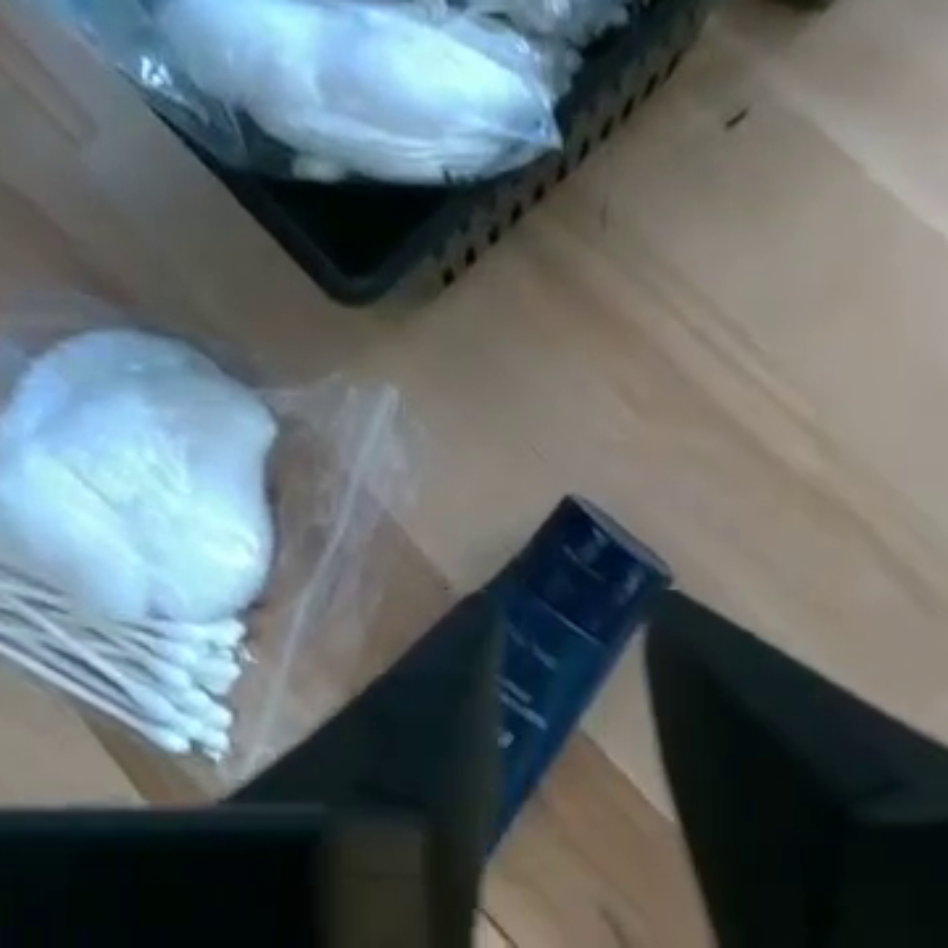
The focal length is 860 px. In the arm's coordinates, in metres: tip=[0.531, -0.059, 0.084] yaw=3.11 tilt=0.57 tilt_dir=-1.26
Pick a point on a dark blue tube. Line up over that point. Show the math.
Dark blue tube: pixel (572, 585)
Where the gripper would land: (626, 622)
Error right in the picture ~ -0.010 m
Error up in the picture ~ 0.008 m
Picture right, in the arm's axes = (cos(yaw), sin(yaw)) = (cos(3.11), sin(3.11)) = (-1.000, 0.032)
Picture up, in the arm's axes = (-sin(yaw), cos(yaw)) = (-0.032, -1.000)
Move = error right * picture right + error up * picture up = -0.010 * (-1.000, 0.032) + 0.008 * (-0.032, -1.000) = (0.010, -0.008) m
Target = tip + move = (0.531, -0.059) + (0.010, -0.008) = (0.541, -0.067) m
Distance to move = sqrt(0.010**2 + (-0.008)**2) = 0.013 m
Already lined up (within 0.02 m)? 0.013 < 0.02, so yes
